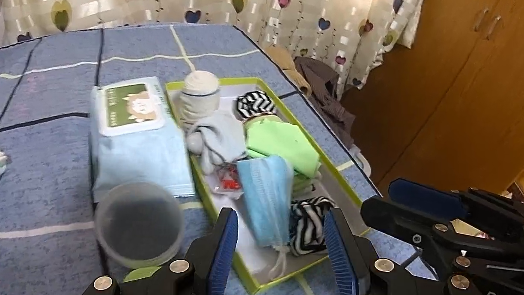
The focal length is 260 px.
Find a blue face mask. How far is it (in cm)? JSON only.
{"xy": [266, 200], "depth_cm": 23.6}
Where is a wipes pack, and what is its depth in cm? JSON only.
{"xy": [131, 109], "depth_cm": 22.2}
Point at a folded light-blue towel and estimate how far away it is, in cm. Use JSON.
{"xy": [139, 165], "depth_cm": 20.5}
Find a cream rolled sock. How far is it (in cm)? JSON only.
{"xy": [200, 94], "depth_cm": 27.6}
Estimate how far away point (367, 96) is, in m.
1.075
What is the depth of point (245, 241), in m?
0.238
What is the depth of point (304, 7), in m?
0.806
